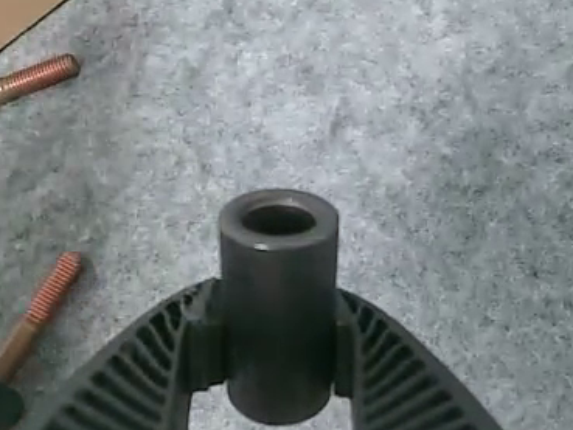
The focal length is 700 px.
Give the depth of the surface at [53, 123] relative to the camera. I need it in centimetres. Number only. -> 28.4
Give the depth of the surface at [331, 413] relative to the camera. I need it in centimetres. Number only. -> 21.8
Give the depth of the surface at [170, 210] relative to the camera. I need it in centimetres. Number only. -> 25.6
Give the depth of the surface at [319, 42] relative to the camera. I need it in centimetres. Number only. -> 25.9
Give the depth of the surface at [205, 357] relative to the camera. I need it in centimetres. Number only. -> 11.8
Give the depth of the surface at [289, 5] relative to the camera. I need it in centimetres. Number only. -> 26.7
